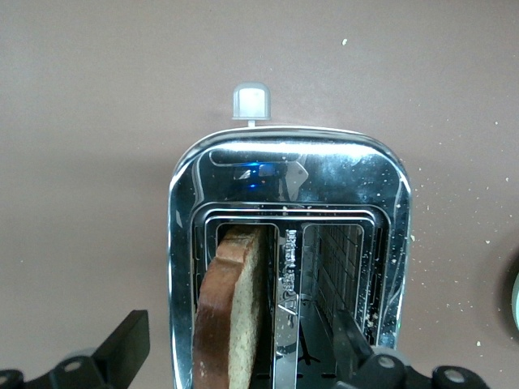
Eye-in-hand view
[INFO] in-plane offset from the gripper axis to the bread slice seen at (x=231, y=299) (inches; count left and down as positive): [+0.2, -0.5]
